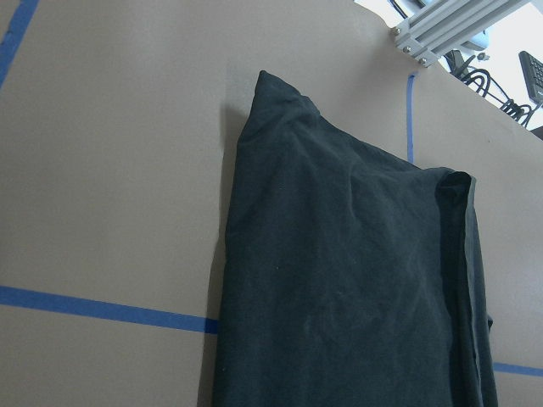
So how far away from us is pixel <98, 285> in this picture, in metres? 0.25 metres
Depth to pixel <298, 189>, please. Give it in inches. 13 inches
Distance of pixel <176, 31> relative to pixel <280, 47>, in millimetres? 111 millimetres
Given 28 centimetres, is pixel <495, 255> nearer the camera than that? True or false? false
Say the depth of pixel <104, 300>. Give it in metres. 0.25 metres
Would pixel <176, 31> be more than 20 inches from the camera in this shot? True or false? false
